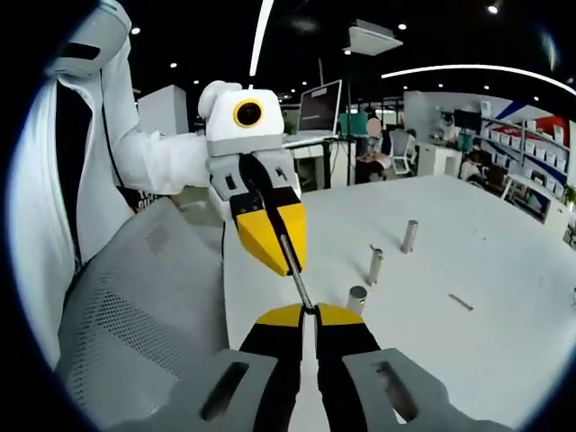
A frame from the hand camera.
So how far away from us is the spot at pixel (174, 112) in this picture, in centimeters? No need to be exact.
I'd say 313 cm.
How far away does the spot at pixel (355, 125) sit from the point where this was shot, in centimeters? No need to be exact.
About 174 cm from the camera.
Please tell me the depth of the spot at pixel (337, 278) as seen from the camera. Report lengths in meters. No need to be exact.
The camera is 0.29 m from the spot at pixel (337, 278).
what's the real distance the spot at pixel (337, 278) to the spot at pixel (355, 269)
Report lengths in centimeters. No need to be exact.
My estimate is 4 cm.
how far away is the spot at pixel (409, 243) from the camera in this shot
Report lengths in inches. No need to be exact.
12 in.
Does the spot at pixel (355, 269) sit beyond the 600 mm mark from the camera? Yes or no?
no
